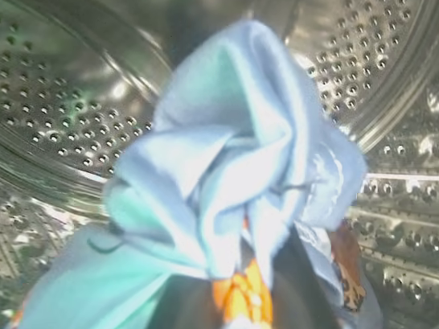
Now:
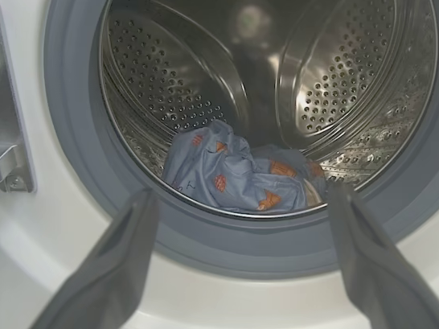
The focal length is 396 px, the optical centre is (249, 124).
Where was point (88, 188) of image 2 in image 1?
out of view
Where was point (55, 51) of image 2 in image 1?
out of view
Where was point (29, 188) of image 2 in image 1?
out of view
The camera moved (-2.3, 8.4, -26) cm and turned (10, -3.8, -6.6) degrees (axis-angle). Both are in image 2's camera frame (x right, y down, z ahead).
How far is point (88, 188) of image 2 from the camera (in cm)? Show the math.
Match in image 1: out of view, so can't triangulate
Estimated depth ≈ 30.3 cm
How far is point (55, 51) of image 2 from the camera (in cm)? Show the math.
Match in image 1: out of view, so can't triangulate
Estimated depth ≈ 25.2 cm
